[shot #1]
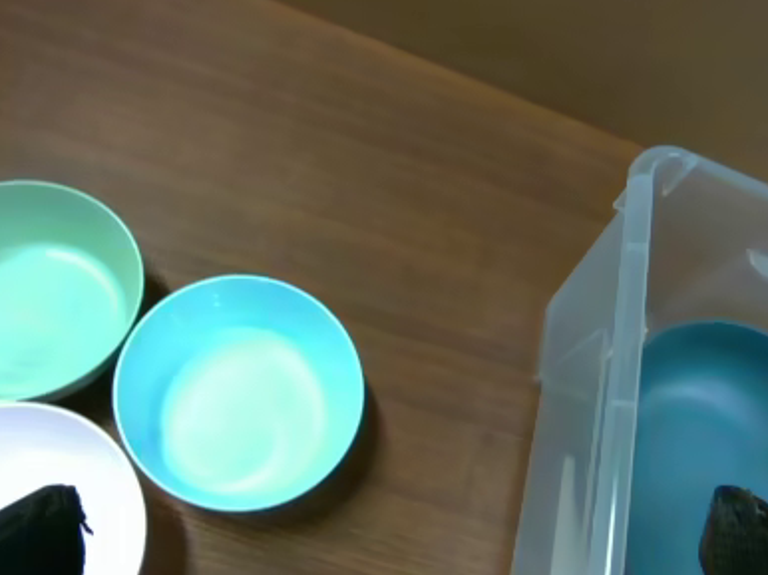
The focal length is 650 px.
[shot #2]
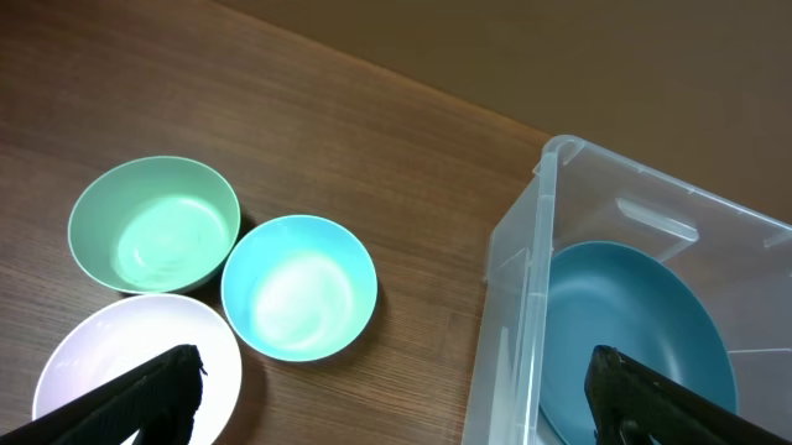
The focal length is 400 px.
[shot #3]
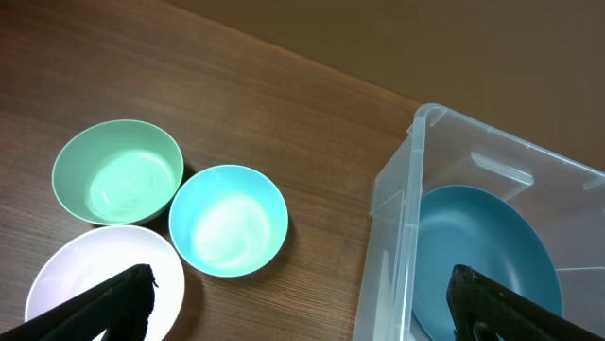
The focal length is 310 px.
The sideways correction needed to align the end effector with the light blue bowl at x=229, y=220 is 9cm left.
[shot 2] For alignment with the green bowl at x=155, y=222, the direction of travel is left.
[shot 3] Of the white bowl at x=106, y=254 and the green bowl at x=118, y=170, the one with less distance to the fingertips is the white bowl.
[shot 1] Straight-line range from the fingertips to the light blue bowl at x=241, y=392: 28cm.
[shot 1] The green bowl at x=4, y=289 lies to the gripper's left.
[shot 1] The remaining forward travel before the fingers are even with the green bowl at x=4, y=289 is 25cm.
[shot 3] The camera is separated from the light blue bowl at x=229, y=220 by 36cm.
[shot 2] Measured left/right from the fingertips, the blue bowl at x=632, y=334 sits 23cm right.
